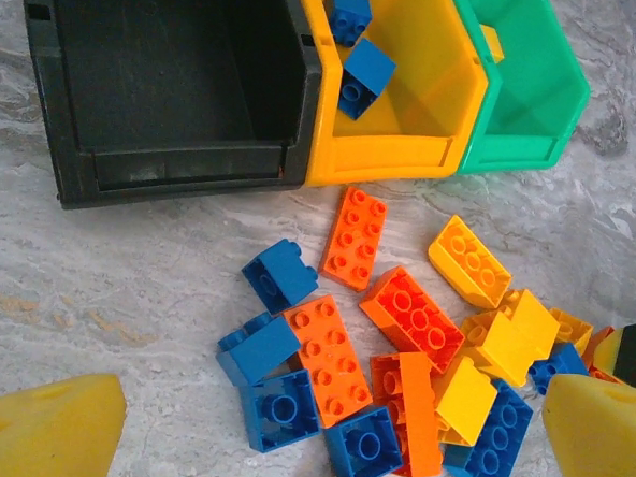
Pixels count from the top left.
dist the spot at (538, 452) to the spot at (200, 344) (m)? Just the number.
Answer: 0.247
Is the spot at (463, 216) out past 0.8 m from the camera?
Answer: Nope
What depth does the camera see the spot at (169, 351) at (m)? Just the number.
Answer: 0.211
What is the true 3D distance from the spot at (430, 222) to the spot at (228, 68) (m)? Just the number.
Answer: 0.178
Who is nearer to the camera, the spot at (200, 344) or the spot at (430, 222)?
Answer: spot at (200, 344)
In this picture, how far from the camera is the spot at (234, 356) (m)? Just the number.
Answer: 0.194
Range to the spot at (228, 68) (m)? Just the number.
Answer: 0.278
